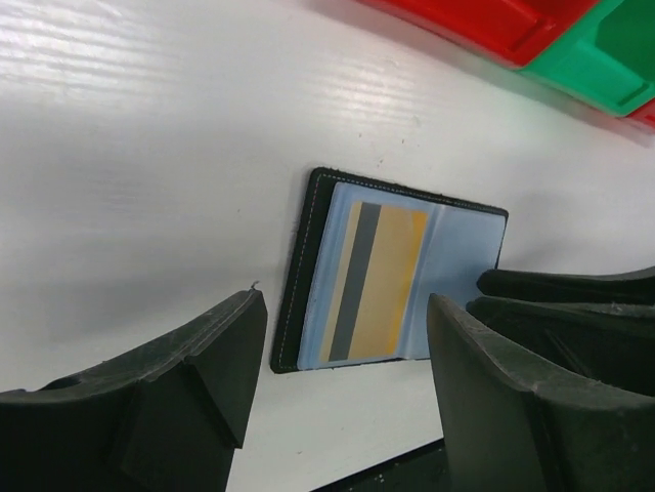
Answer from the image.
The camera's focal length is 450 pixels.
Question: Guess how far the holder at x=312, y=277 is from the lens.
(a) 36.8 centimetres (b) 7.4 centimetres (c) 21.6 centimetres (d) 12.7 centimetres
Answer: c

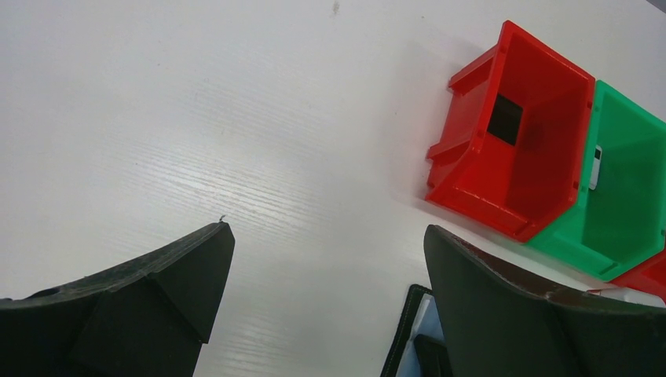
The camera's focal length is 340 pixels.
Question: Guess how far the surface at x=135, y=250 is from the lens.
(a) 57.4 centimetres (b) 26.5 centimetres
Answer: b

